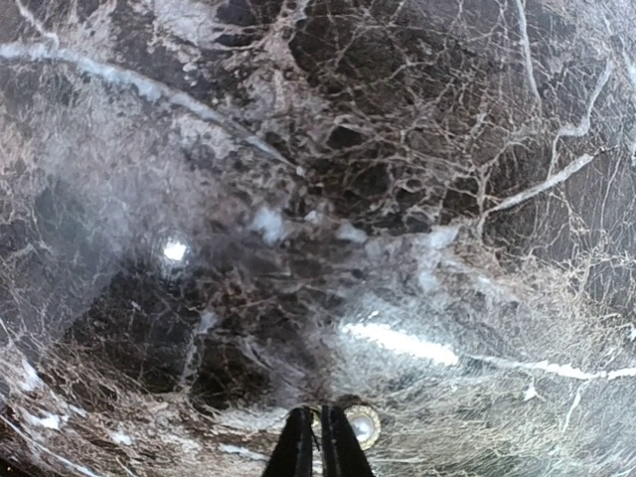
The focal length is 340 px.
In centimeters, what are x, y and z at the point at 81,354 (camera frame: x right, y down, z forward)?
(-7.3, 3.7, 8.9)

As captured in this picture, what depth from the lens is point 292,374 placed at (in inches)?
3.73

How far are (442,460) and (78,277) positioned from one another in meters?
0.15

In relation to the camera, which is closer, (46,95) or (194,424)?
(46,95)

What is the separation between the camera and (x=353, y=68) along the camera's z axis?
0.227 ft

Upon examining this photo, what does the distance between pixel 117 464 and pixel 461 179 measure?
0.17 metres

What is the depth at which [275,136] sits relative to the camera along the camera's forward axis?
0.07 meters

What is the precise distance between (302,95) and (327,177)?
0.064 feet

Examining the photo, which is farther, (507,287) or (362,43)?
(507,287)

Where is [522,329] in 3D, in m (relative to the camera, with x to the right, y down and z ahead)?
(0.072, 0.031, 0.098)

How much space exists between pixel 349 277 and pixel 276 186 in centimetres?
2.9

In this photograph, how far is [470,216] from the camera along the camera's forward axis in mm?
83

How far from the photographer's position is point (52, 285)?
0.08 m

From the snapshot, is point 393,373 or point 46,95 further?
point 393,373

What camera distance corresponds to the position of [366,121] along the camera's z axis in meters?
0.07

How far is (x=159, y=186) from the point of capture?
0.07m

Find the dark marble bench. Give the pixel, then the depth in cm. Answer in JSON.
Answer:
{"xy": [447, 119], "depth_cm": 7.4}

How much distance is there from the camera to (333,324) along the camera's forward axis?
9.0 centimetres
